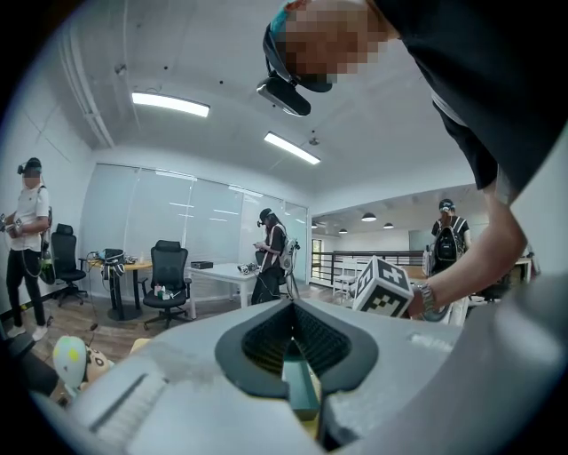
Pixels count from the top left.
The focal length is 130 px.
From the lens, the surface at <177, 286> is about 143 cm away.
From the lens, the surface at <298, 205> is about 364 cm away.
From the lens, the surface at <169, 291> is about 120 cm away.
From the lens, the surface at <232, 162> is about 264 cm away.
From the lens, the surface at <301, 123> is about 233 cm away.
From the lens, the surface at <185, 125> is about 197 cm away.
